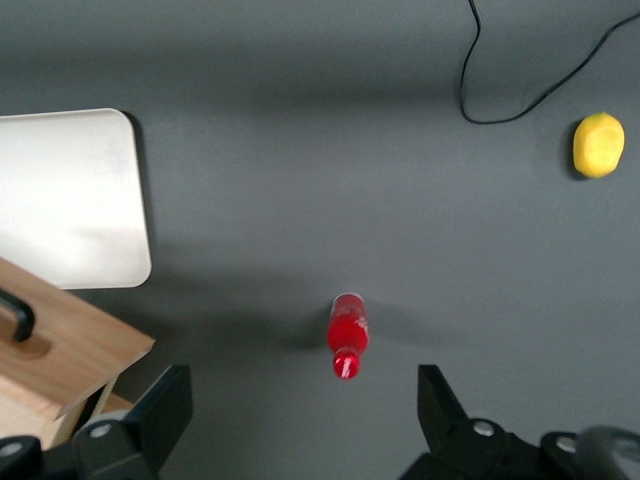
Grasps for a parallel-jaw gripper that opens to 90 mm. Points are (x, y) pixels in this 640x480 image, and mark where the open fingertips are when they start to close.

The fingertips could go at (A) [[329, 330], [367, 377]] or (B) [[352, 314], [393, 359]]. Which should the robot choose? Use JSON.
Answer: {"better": "A", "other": "misses"}

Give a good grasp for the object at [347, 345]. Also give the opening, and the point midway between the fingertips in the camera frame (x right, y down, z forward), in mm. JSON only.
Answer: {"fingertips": [[328, 374], [370, 340]], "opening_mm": 63, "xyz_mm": [28, 132, 435]}

